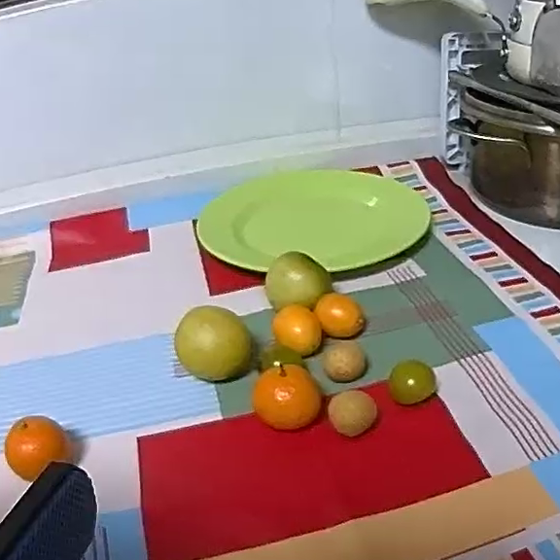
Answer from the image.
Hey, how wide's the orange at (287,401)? 4.1 cm
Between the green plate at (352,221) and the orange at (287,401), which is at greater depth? The green plate
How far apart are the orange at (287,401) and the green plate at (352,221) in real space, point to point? 28.1 cm
